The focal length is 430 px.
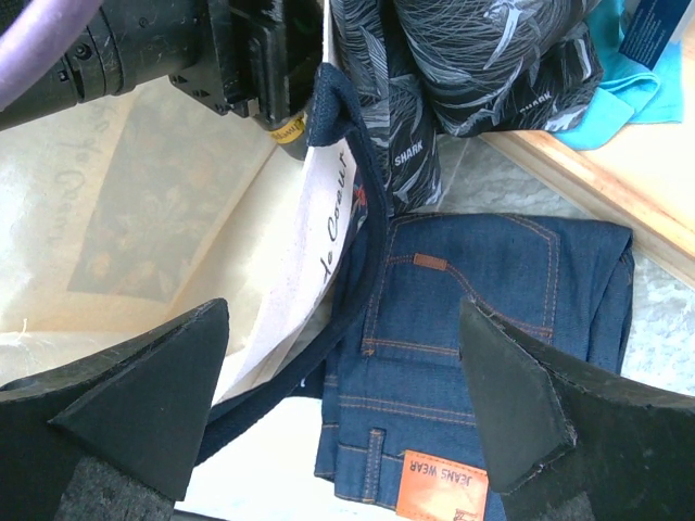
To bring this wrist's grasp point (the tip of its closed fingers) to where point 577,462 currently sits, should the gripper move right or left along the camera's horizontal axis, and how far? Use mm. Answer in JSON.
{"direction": "right", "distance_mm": 41}

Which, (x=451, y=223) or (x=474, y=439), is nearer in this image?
(x=474, y=439)

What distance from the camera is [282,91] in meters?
0.210

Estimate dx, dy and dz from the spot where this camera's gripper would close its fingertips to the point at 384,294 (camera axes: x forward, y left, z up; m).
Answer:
(0.228, -0.031, -0.014)

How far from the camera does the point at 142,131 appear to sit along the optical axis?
0.331 m

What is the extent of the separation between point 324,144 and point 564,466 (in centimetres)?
14.8

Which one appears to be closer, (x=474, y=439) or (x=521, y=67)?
(x=521, y=67)

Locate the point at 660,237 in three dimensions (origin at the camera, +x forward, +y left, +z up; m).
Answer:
(0.332, -0.240, 0.016)

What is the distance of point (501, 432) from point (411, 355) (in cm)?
26.6

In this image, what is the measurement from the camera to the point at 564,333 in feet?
1.127

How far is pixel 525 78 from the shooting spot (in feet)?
1.079

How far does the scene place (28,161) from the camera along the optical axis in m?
0.258

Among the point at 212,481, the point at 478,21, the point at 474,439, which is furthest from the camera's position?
the point at 212,481

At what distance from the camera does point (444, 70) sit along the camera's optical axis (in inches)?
8.86

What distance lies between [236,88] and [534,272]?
276mm

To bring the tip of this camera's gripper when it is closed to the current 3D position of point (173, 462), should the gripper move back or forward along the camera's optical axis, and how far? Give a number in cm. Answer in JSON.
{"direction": "back", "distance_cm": 4.3}

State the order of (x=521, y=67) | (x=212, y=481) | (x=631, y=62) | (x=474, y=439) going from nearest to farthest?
(x=521, y=67) < (x=474, y=439) < (x=631, y=62) < (x=212, y=481)

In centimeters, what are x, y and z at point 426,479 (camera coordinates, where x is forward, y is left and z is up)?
(34.6, -5.8, -18.0)

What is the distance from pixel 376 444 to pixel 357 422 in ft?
0.076

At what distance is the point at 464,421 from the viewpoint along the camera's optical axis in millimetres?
351

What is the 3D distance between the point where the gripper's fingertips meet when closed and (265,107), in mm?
121

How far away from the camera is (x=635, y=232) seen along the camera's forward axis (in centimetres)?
35.1

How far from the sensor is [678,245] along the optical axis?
326 millimetres

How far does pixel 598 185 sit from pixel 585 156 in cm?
5.7

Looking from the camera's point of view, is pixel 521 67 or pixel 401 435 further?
pixel 401 435

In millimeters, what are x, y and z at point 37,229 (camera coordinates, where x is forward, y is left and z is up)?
(275, 207, 19)

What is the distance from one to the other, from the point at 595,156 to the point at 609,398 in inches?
15.15
